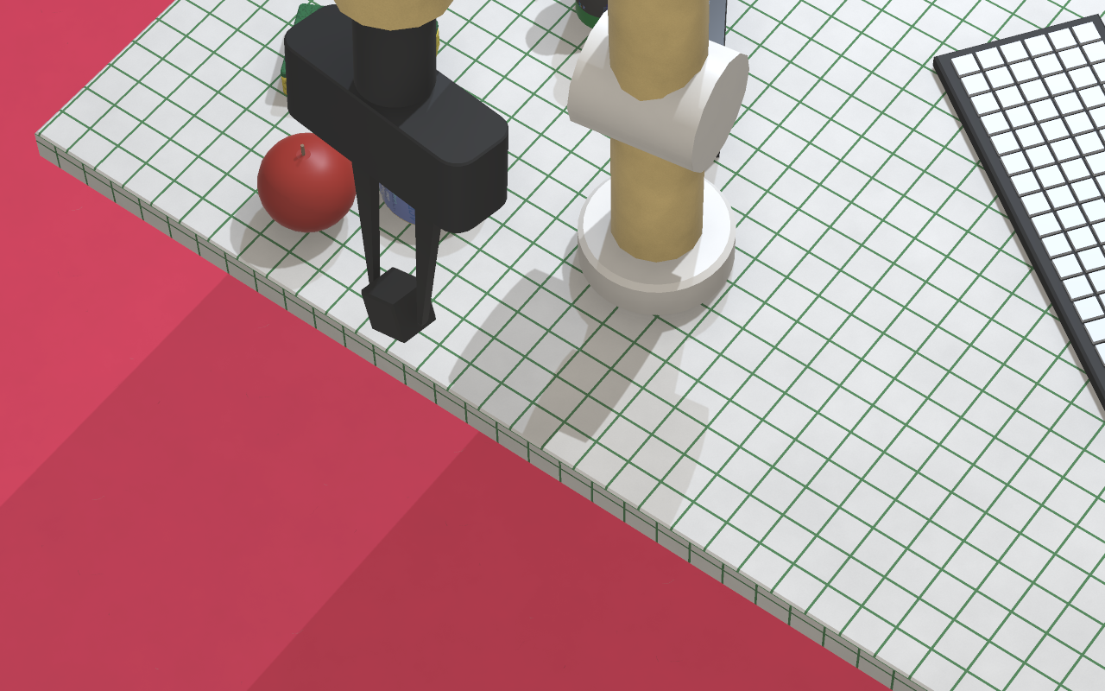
Prompt: Find the depth of pixel (1056, 83). Reply in plain English.
Response: The depth of pixel (1056, 83) is 227 cm.

Prompt: Camera distance of the block at (394, 305)? Reply in plain English.
Response: The block at (394, 305) is at a depth of 175 cm.

Prompt: Could you check which is nearer to the camera, pixel (13, 395) or pixel (1030, 244)? Reply in plain English.
Response: In the comparison between pixel (13, 395) and pixel (1030, 244), the closer to the camera is pixel (1030, 244).

Prompt: Range to pixel (666, 599)? Reply in plain English.
Response: In camera coordinates, pixel (666, 599) has a depth of 307 cm.

Prompt: I'm wondering how far pixel (387, 312) is from pixel (602, 241). Reply in plain English.
Response: The vector from pixel (602, 241) to pixel (387, 312) has a length of 45 cm.

Prompt: Distance of the block at (394, 305) relative to pixel (17, 419)? Reply in plain English.
Response: Pixel (17, 419) and the block at (394, 305) sit about 153 cm from each other.

Prompt: Would you say pixel (17, 419) or pixel (602, 241) is farther from the camera? Reply in plain English.
Response: In terms of distance to the camera, between pixel (17, 419) and pixel (602, 241) the larger belongs to pixel (17, 419).

